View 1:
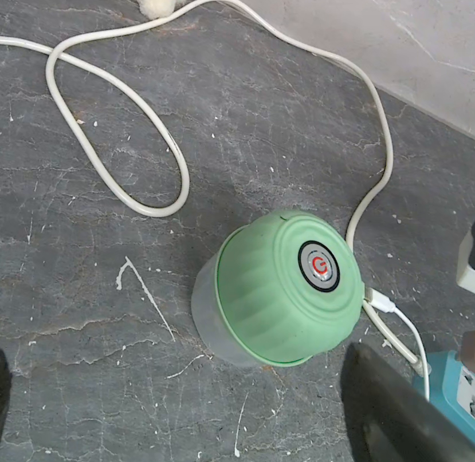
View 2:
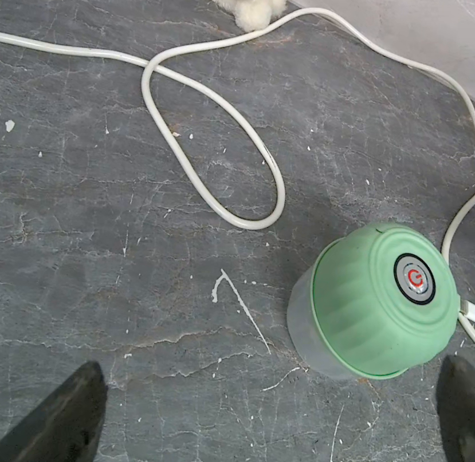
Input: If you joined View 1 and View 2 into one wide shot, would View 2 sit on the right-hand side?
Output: No.
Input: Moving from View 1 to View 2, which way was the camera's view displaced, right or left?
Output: Left.
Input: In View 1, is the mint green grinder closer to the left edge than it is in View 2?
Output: Yes.
